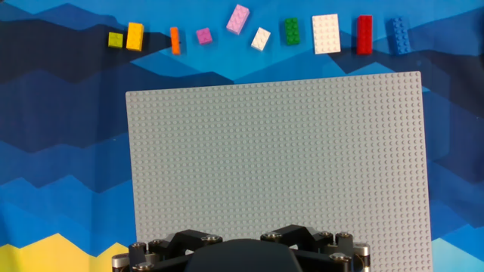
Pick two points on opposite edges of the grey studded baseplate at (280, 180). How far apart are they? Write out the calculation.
Actual size ≈ 38.4 cm
Edge pixels: (133, 190), (426, 171)
Size in pixels = √((426 − 133)² + (190 − 171)²) = 294 px
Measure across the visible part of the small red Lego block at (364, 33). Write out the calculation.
Actual size ≈ 5.0 cm
Edge pixels: (364, 15), (364, 54)
Size in pixels = 54 − 15 = 39 px
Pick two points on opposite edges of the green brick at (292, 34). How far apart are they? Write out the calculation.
Actual size ≈ 3.4 cm
Edge pixels: (290, 18), (294, 44)
Size in pixels = √((294 − 290)² + (44 − 18)²) = 26 px
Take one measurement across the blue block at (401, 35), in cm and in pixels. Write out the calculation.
Actual size ≈ 4.8 cm
Edge pixels: (399, 17), (404, 53)
Size in pixels = √((404 − 399)² + (53 − 17)²) = 36 px
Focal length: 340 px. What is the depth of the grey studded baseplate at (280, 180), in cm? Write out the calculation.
Distance from the camera = focal length × actual size / size in pixels = 340 × 38.4 / 294 = 44.4 cm
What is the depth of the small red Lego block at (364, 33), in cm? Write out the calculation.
Distance from the camera = focal length × actual size / size in pixels = 340 × 5.0 / 39 = 43.6 cm
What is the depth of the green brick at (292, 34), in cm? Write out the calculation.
Distance from the camera = focal length × actual size / size in pixels = 340 × 3.4 / 26 = 44.5 cm
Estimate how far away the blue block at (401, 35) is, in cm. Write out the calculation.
Distance from the camera = focal length × actual size / size in pixels = 340 × 4.8 / 36 = 45.3 cm
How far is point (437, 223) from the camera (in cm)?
45.5
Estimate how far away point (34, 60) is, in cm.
44.0
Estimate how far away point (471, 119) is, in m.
0.454
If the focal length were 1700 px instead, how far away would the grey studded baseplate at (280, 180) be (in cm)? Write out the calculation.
Distance from the camera = focal length × actual size / size in pixels = 1700 × 38.4 / 294 = 222.0 cm
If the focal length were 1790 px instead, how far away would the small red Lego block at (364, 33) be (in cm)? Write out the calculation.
Distance from the camera = focal length × actual size / size in pixels = 1790 × 5.0 / 39 = 229.5 cm
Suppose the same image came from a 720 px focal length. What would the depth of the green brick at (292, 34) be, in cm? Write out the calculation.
Distance from the camera = focal length × actual size / size in pixels = 720 × 3.4 / 26 = 94.2 cm
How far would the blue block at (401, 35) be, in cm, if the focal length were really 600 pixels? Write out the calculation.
Distance from the camera = focal length × actual size / size in pixels = 600 × 4.8 / 36 = 80.0 cm
